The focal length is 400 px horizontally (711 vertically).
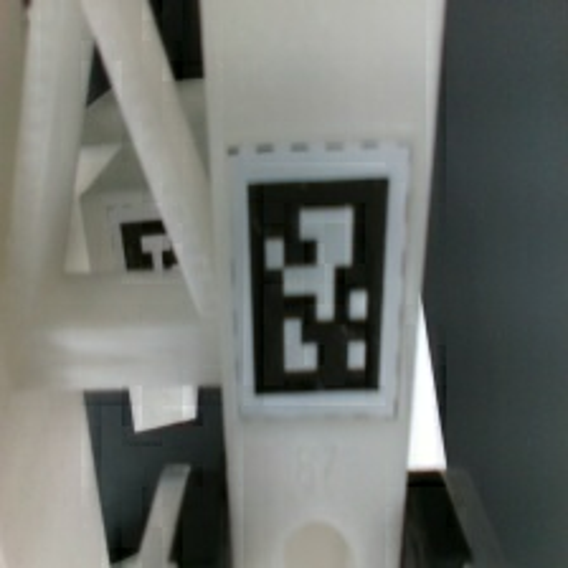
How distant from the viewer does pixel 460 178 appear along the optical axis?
0.210 meters

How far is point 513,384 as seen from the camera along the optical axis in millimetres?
238

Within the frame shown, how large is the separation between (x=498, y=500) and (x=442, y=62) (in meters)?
0.165

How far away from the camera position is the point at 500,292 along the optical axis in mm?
225

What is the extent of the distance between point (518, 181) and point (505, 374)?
0.216ft

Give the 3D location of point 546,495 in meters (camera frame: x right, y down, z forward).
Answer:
(0.166, 0.078, 0.258)

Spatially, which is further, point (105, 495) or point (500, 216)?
point (105, 495)

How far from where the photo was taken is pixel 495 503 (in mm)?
259

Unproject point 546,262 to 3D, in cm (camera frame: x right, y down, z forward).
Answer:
(14.2, -0.5, 22.1)

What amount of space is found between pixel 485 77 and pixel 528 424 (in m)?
0.126

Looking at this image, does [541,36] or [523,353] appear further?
[523,353]

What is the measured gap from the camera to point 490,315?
228mm

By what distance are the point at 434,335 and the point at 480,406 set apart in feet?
0.137

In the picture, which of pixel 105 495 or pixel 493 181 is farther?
pixel 105 495

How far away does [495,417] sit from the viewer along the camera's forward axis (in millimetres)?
244

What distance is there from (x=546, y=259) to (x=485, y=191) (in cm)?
4.4

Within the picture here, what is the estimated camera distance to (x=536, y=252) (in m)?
0.220

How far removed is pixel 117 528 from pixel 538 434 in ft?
0.880

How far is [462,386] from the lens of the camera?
0.783 feet

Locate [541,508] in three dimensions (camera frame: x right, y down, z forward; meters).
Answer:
(0.165, 0.084, 0.260)

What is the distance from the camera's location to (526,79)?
19.9 centimetres
